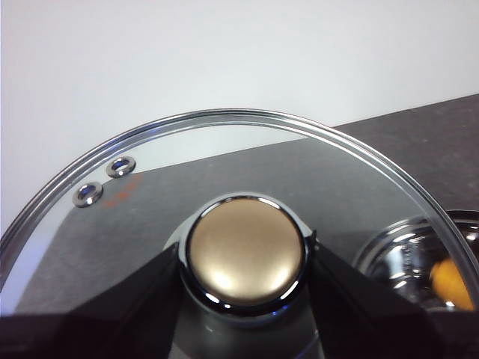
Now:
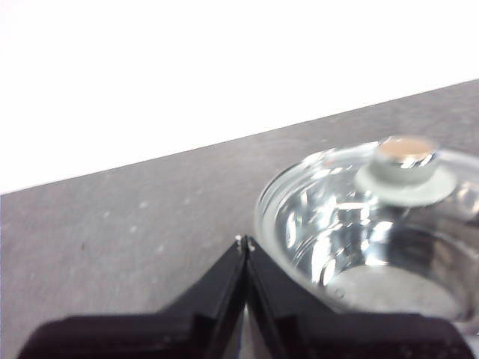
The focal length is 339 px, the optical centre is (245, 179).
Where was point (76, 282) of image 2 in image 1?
hidden
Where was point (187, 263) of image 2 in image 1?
hidden
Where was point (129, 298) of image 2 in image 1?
hidden
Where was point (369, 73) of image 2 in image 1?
out of view
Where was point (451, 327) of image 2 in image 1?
on the gripper
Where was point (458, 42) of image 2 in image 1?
out of view
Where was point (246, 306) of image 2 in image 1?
on the gripper
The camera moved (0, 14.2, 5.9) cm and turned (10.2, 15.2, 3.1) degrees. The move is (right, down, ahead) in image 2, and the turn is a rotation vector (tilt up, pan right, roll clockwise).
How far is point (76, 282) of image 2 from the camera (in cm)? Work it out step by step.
Match in image 1: hidden, so can't triangulate
Depth ≈ 44.3 cm
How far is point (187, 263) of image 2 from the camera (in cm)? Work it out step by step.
Match in image 1: hidden, so can't triangulate
Depth ≈ 44.6 cm
